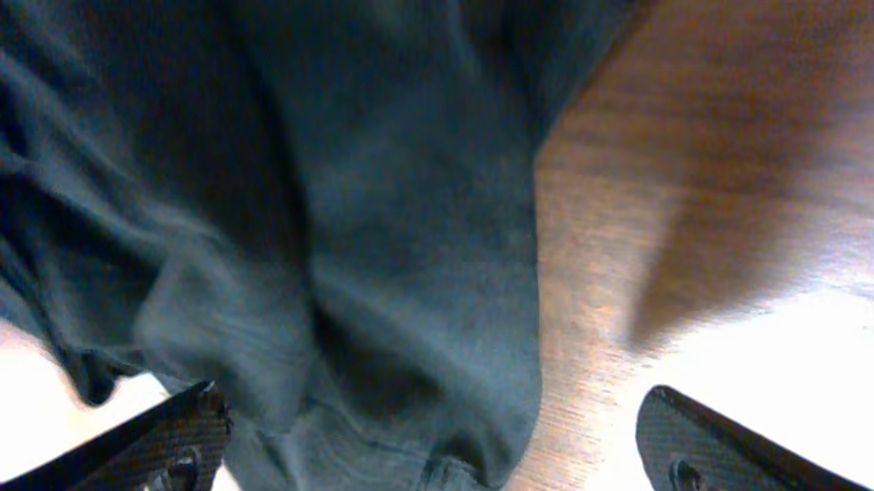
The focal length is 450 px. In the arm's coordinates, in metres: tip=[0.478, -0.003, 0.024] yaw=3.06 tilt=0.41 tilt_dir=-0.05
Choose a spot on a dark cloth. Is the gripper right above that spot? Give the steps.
Dark cloth: at (268, 243)
Spot straight below the gripper: (472, 338)
Error right in the picture ≈ -0.054 m
Error up in the picture ≈ 0.023 m
Picture right, in the arm's axes = (cos(yaw), sin(yaw)) = (cos(3.06), sin(3.06)) = (-0.997, 0.082)
Picture up, in the arm's axes = (-sin(yaw), cos(yaw)) = (-0.082, -0.997)
Move = error right * picture right + error up * picture up = -0.054 * (-0.997, 0.082) + 0.023 * (-0.082, -0.997) = (0.052, -0.027) m
New position = tip + move = (0.478, -0.003) + (0.052, -0.027) = (0.530, -0.030) m
Length of the move = sqrt(0.052^2 + (-0.027)^2) = 0.059 m
Lined up (within 0.02 m)? 0.059 >= 0.02, so no
